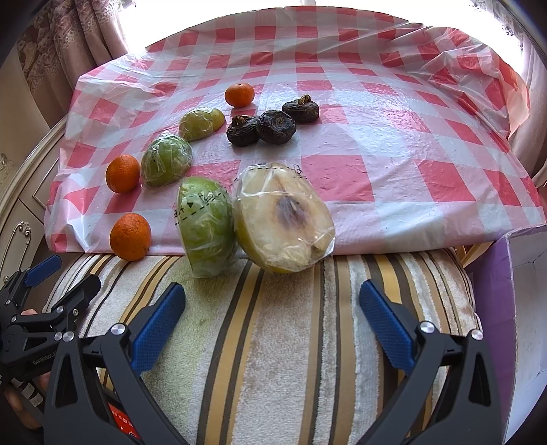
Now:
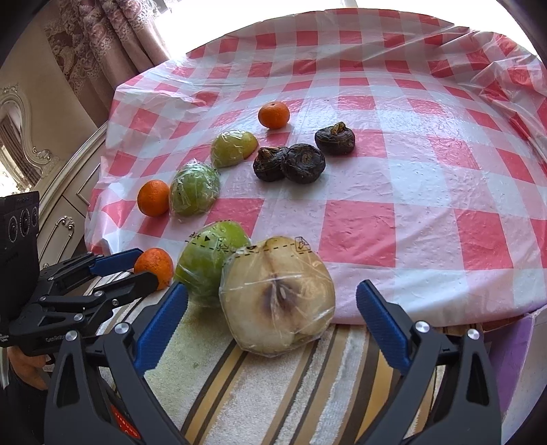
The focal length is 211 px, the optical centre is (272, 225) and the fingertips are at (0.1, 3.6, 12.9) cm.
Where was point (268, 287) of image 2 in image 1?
[280, 199]
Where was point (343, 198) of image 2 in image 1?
[316, 153]
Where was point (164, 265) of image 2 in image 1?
[143, 227]
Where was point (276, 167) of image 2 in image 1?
[251, 130]
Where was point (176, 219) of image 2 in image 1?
[148, 191]
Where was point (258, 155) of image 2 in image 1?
[232, 123]
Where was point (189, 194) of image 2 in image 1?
[165, 161]
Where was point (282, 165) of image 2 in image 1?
[258, 127]
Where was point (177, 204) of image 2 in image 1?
[151, 173]
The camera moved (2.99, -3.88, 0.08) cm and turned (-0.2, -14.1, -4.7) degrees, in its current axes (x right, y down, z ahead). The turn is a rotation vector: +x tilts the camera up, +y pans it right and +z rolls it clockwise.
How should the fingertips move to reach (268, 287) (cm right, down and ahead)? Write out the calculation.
In image 1: (280, 199)
Lens distortion: small
Corrected for the turn = (280, 199) rotated by (0.2, 14.1, 4.7) degrees = (336, 200)
Shift in y = 200 − 287 = -87 px
Pixels from centre = 200 − 225 = -25 px
Depth = (focal length × move down − pixels from centre × move ahead) / shift = (211 × (-3.88) − (-25) × 0.08) / (-87) = (-818.68 − (-2)) / (-87) = -816.68 / (-87) = 9.4 cm
Right of the camera = (x − centre x) × depth / focal length = (268 − 272) × 9.4 / 211 = -0.2 cm
Down from the camera = (y − centre y) × depth / focal length = (287 − 225) × 9.4 / 211 = 2.8 cm
Offset = (right, down, depth) − fingertips = (-0.2, 2.8, 9.4) − (0.1, 3.6, 12.9) = (-0.3, -0.8, -3.5) cm
Between the fingers? maybe
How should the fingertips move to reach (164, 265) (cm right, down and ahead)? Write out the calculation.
In image 1: (143, 227)
Lens distortion: too large to triangulate
Depth by eye ≈ 16.0 cm
Right of the camera ≈ -9.2 cm
Down from the camera ≈ 3.4 cm
Offset = (right, down, depth) − fingertips = (-9.2, 3.4, 16.0) − (0.1, 3.6, 12.9) = (-9.3, -0.2, 3.1) cm
Between the fingers? no
